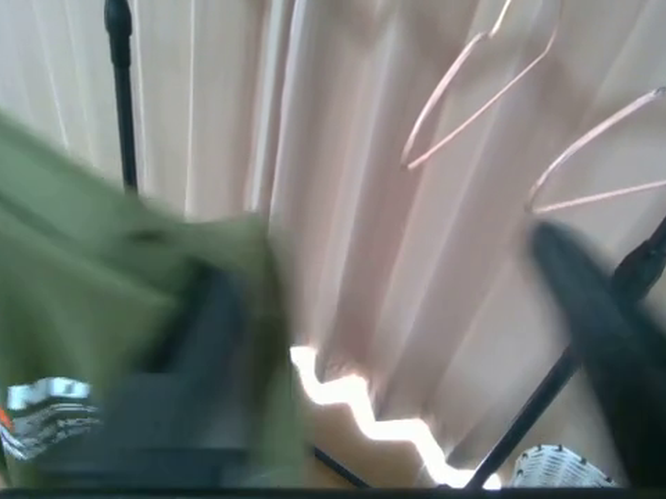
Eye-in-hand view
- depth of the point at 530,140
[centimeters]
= 62
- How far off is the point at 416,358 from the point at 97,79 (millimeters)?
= 894
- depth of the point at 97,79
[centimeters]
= 98
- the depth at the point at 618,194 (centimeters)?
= 59
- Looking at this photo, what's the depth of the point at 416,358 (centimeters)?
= 96
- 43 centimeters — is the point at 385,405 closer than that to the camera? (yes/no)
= No.
